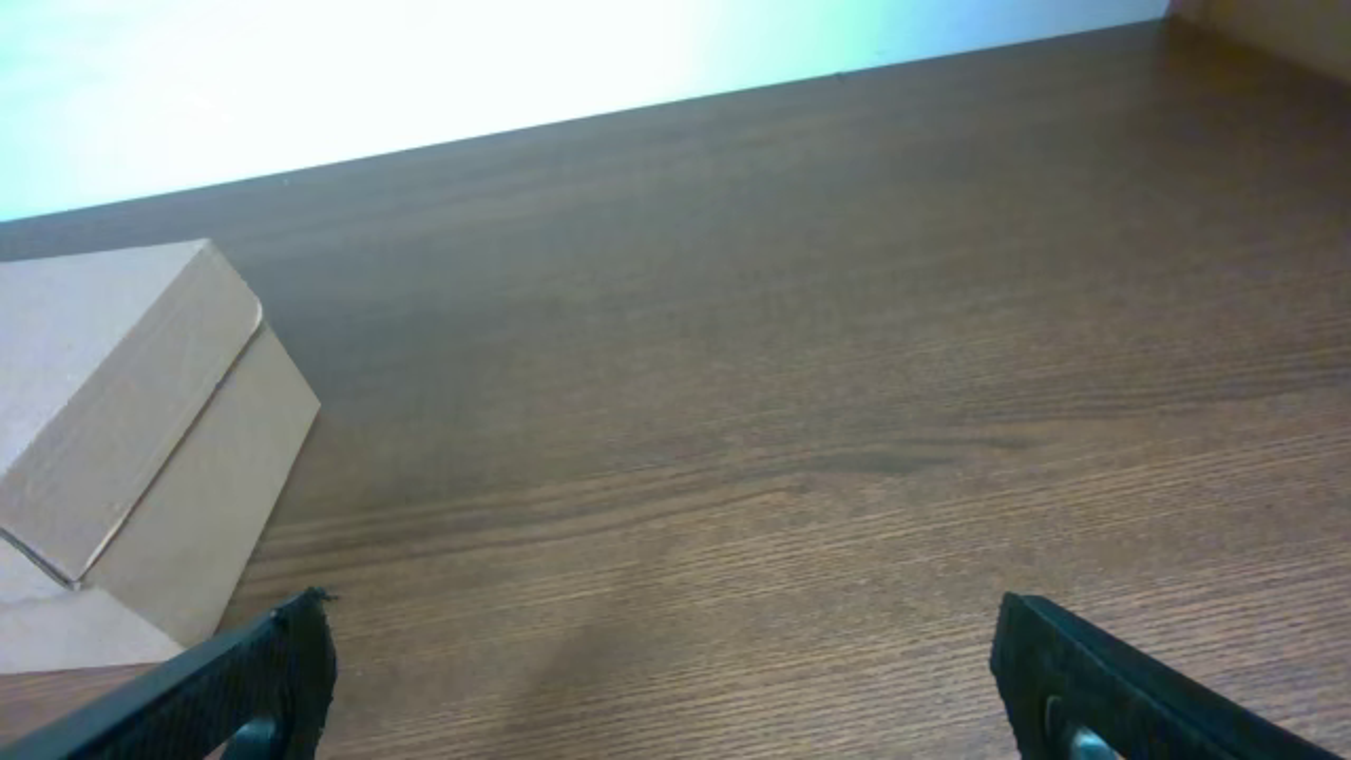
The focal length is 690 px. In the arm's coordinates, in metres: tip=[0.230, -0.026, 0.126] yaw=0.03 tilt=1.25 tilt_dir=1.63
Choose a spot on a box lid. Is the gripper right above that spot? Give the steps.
Box lid: at (129, 324)
Where the gripper would land: below the image
Error right in the image ≈ -0.195 m
Error up in the image ≈ 0.140 m
Image right, in the arm's axes = (cos(yaw), sin(yaw)) = (cos(0.03), sin(0.03)) = (1.000, 0.030)
Image up, in the arm's axes = (-sin(yaw), cos(yaw)) = (-0.030, 1.000)
Move = error right × image right + error up × image up = -0.195 × (1.000, 0.030) + 0.140 × (-0.030, 1.000) = (-0.199, 0.134) m
Target = tip + move = (0.230, -0.026) + (-0.199, 0.134) = (0.031, 0.108) m
Length of the move = √((-0.199)² + 0.134²) = 0.240 m
Lined up (within 0.02 m)? 0.240 ≥ 0.02, so no
